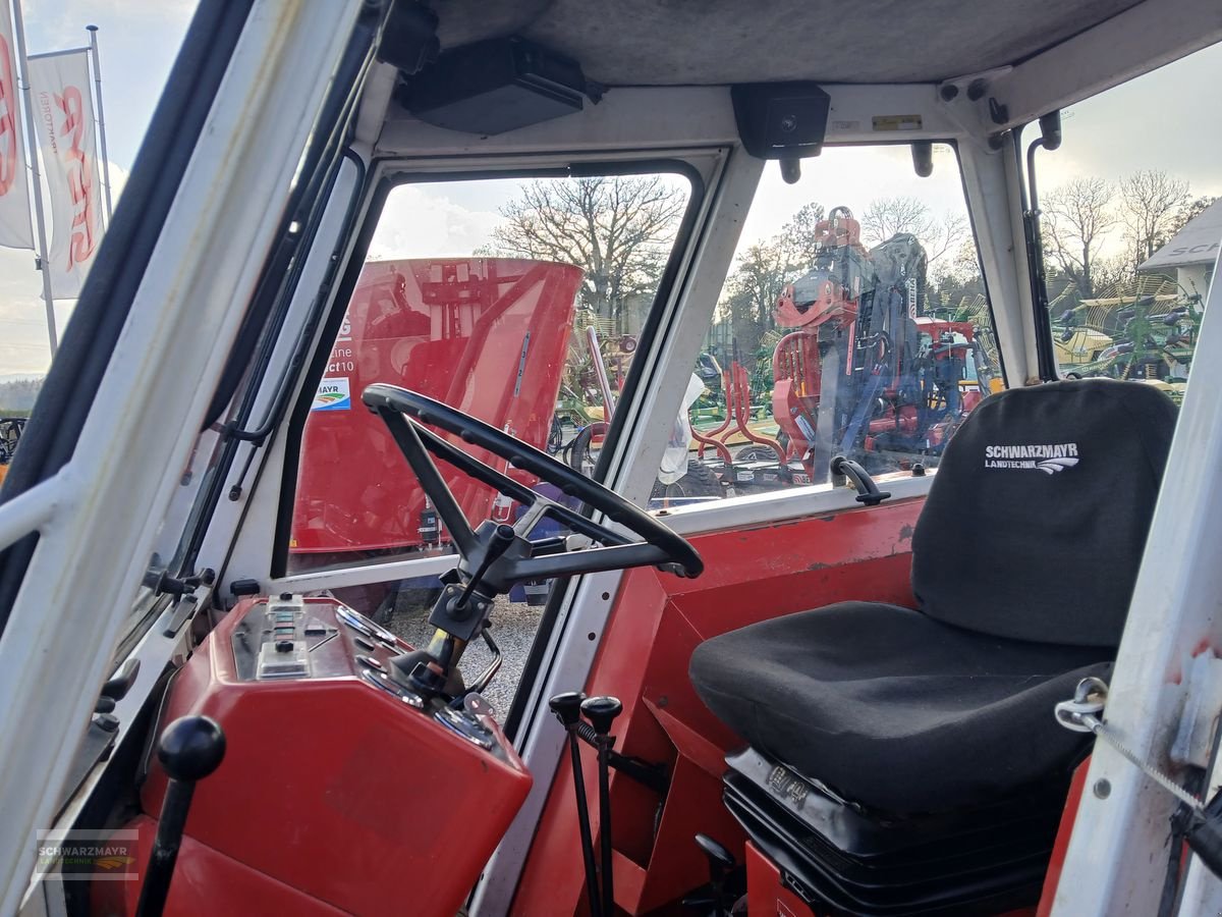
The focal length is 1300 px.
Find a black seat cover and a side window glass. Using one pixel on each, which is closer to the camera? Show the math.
Black seat cover: at (973, 617), depth ≈ 183.8 cm
Side window glass: at (841, 330), depth ≈ 216.7 cm
Compare the depths: 183.8 < 216.7
Closer to the camera: black seat cover
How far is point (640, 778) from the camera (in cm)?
194.8
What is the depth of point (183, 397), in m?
1.058
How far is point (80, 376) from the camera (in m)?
1.059
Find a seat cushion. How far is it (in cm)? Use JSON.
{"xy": [896, 704], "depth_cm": 163.3}
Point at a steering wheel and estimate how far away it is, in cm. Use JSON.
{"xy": [511, 542], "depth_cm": 151.2}
